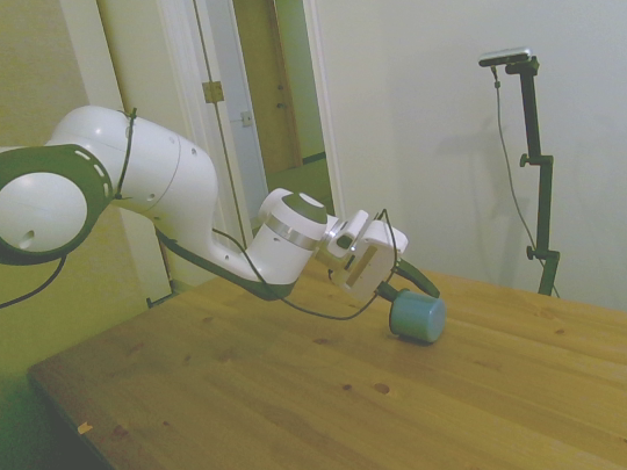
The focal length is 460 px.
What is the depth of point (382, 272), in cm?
81.0
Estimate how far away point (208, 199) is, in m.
0.584
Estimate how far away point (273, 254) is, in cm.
71.4
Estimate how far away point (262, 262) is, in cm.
71.6
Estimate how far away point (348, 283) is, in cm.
87.4
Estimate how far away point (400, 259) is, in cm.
79.9
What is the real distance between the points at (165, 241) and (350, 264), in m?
0.325
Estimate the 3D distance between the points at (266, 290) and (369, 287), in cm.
21.4
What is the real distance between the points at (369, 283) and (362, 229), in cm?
12.7
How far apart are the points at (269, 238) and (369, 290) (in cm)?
23.9
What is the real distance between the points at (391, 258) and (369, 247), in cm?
4.2
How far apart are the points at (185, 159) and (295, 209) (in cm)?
20.8
